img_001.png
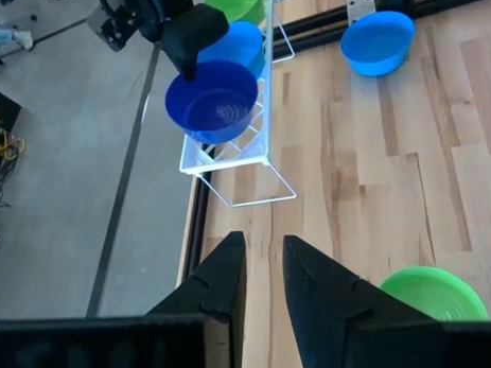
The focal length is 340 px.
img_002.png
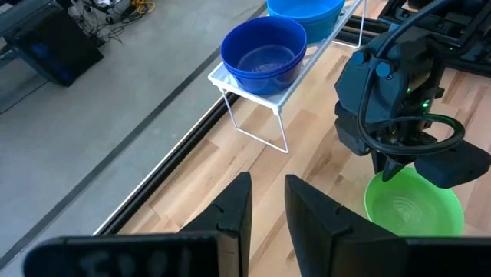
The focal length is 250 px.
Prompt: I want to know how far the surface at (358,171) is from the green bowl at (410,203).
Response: 87 millimetres.

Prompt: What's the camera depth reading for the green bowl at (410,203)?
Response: 377 millimetres.

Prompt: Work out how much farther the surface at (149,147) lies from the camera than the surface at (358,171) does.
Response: 1238 millimetres.

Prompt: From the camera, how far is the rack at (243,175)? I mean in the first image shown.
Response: 640 millimetres.

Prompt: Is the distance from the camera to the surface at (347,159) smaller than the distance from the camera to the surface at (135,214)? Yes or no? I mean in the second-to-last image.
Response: Yes.

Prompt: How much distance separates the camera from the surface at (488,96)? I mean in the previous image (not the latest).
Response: 520 millimetres.

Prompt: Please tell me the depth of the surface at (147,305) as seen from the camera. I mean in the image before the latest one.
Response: 1568 millimetres.

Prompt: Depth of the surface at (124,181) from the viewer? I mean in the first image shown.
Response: 2024 millimetres.

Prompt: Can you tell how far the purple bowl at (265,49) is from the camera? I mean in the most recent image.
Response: 398 millimetres.

